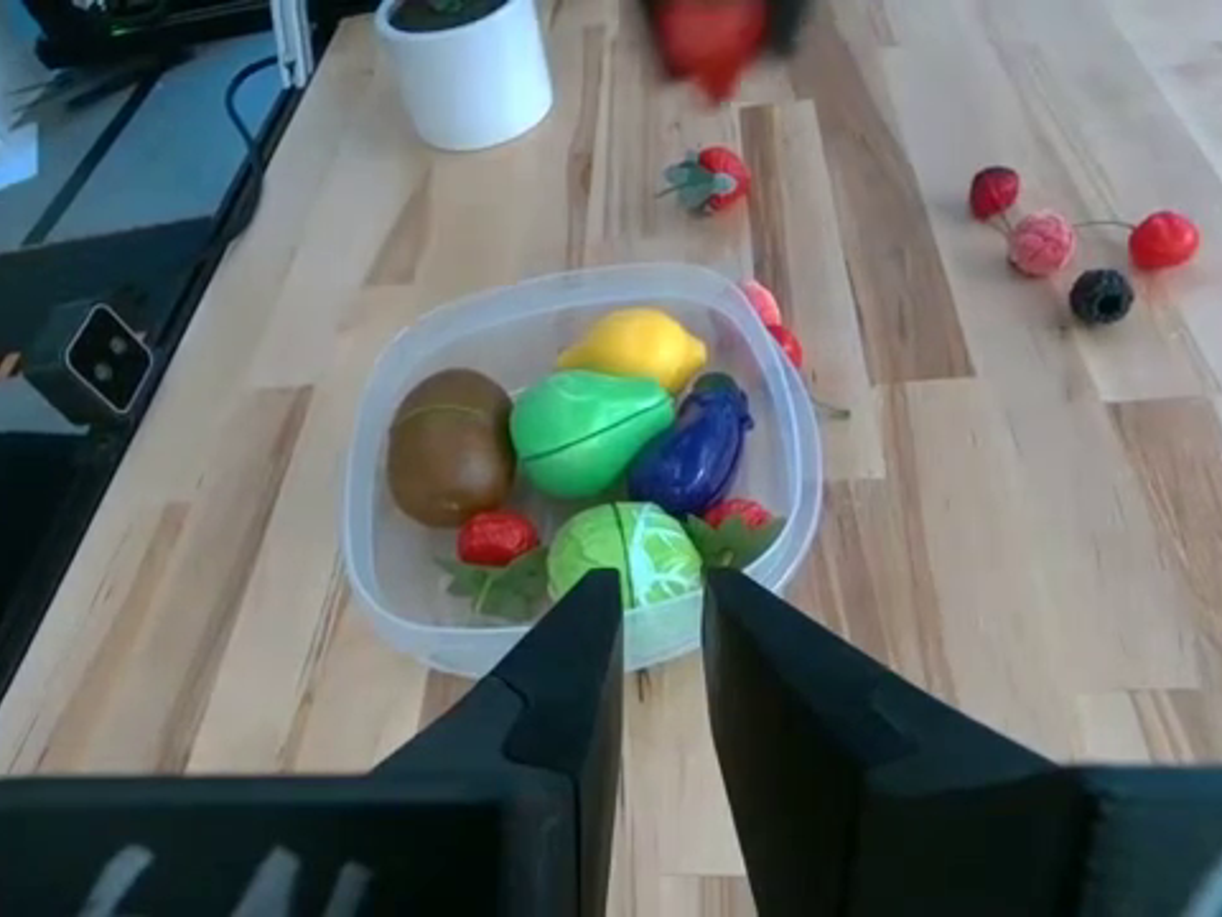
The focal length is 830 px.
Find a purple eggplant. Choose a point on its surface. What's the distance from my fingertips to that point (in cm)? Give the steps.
Where the fingertips would meet: pixel (676, 605), depth ≈ 10.9 cm
Purple eggplant: pixel (683, 469), depth ≈ 28.3 cm
Ahead = object depth - fingertip depth = 28.3 - 10.9 = 17.4 cm
Right of the fingertips ≈ 1.9 cm
Down from the fingertips ≈ -1.6 cm
Total distance = √(ahead² + right² + down²) = √(17.4² + 1.9² + (-1.6)²) = 17.6 cm
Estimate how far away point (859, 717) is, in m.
0.066
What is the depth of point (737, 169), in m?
0.429
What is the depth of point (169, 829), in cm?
3.6
